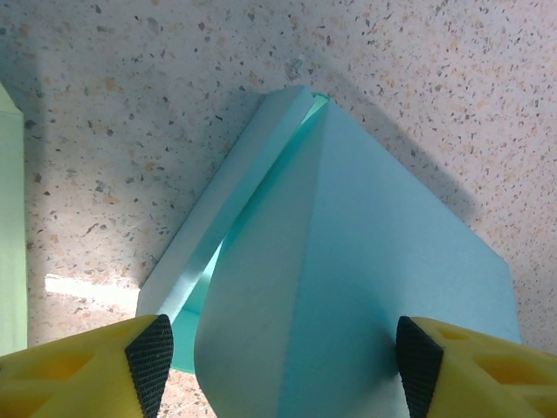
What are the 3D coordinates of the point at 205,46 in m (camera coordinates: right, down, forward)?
(-0.027, -0.061, 0.127)

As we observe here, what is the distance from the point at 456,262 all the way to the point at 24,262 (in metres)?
0.15

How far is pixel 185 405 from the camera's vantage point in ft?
0.57

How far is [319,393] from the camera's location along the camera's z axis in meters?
0.07

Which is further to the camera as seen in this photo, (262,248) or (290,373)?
(262,248)

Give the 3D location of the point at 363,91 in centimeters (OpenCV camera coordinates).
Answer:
(4.0, -5.5, 15.9)

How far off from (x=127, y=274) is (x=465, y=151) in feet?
0.63

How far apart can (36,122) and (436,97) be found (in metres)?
0.18

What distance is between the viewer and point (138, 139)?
5.02 inches

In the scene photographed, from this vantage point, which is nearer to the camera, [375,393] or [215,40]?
[375,393]

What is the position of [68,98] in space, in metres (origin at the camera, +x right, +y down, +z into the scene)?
(-0.072, -0.038, 0.115)

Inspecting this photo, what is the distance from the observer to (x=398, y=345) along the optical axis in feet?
0.30

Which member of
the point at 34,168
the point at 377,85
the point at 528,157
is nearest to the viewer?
the point at 34,168

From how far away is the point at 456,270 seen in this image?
128mm

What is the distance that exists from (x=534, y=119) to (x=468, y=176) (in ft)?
0.20

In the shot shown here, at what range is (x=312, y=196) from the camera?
0.09m

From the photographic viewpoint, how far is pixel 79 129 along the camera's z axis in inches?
4.69

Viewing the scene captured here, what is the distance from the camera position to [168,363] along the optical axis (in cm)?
9.2

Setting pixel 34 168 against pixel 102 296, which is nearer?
pixel 34 168

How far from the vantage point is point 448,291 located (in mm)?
118

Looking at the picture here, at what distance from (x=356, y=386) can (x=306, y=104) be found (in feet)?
0.26

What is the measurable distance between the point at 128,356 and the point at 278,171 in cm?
6.5

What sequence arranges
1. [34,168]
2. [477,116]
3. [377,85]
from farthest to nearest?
[477,116] > [377,85] > [34,168]
